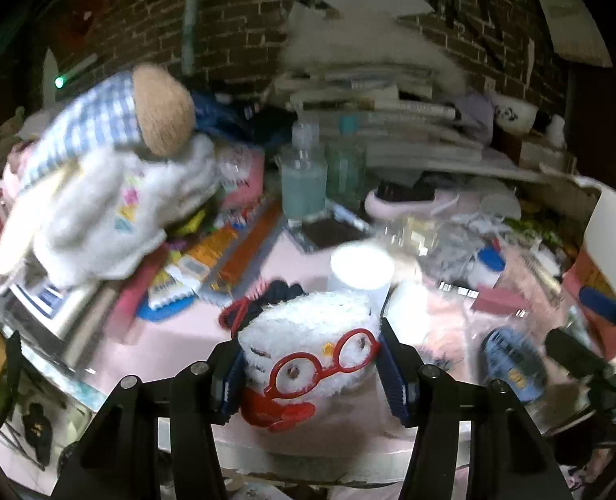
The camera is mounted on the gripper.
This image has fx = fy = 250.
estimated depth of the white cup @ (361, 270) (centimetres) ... 14.1
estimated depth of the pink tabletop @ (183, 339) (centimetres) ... 15.3
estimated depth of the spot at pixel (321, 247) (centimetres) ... 23.9
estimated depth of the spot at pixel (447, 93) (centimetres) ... 35.1
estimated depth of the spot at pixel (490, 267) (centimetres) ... 17.2
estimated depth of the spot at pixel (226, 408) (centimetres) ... 6.5
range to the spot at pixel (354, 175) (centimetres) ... 28.4
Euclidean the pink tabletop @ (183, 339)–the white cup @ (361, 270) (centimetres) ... 13.1
